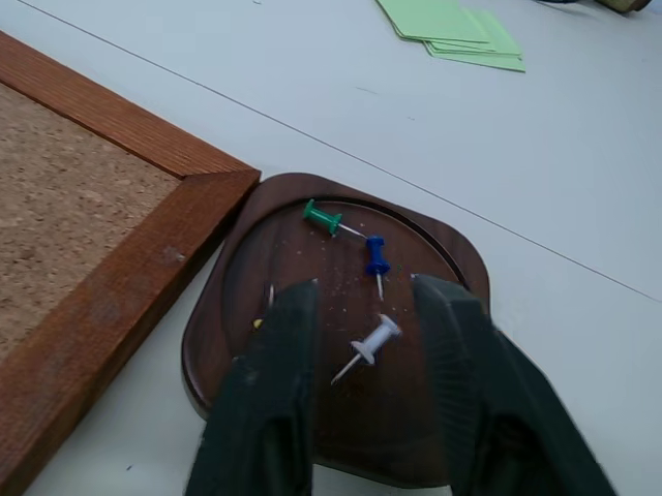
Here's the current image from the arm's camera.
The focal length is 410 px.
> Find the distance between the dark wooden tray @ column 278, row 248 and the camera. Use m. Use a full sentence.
Measured from the camera, the dark wooden tray @ column 278, row 248 is 0.141 metres away.
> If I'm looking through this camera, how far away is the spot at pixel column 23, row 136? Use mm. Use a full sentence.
The spot at pixel column 23, row 136 sits 133 millimetres from the camera.
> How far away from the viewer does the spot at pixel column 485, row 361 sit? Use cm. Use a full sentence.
The distance between the lens and the spot at pixel column 485, row 361 is 6.7 centimetres.
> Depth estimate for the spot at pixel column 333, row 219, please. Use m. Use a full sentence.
From where the picture was taken, the spot at pixel column 333, row 219 is about 0.152 metres away.
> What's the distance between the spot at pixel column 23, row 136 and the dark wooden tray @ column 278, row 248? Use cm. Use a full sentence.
The dark wooden tray @ column 278, row 248 lies at a distance from the spot at pixel column 23, row 136 of about 9.1 centimetres.
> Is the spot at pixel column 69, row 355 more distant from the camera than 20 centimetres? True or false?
false
